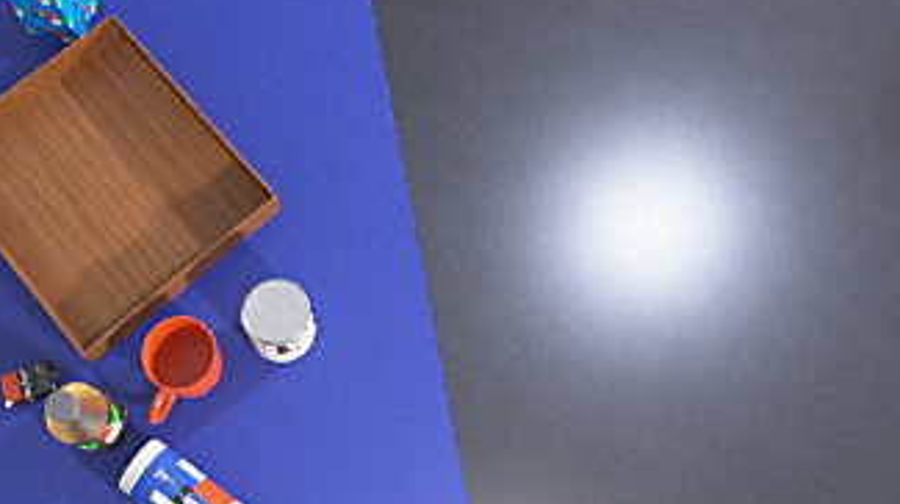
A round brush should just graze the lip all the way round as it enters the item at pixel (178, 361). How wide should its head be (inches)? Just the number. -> 3.0
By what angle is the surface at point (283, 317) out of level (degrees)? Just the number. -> 0
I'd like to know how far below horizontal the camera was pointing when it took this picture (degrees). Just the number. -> 74
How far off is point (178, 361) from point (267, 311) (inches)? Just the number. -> 6.2
